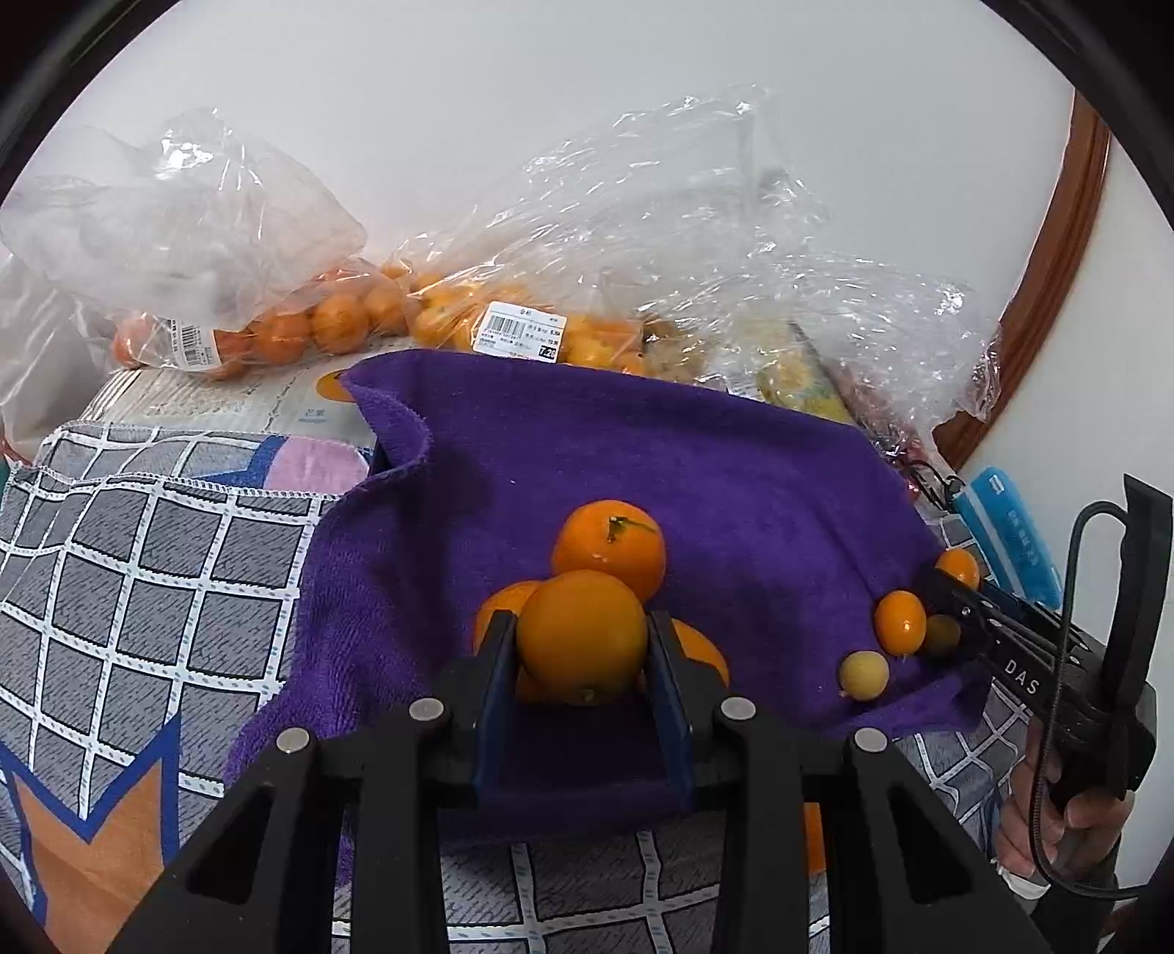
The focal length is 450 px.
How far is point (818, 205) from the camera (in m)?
0.298
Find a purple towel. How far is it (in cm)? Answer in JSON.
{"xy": [784, 518], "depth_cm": 25.4}
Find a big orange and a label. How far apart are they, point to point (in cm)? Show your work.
Big orange: at (613, 538), depth ≈ 15.8 cm
Label: at (511, 329), depth ≈ 26.8 cm
Gap across the image ≈ 13.6 cm
Depth gap = 26.8 − 15.8 = 11.0 cm
Total distance = √(gap across the image² + depth gap²) = √(13.6² + 11.0²) = 17.5 cm
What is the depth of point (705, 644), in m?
0.145
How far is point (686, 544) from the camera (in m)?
0.217
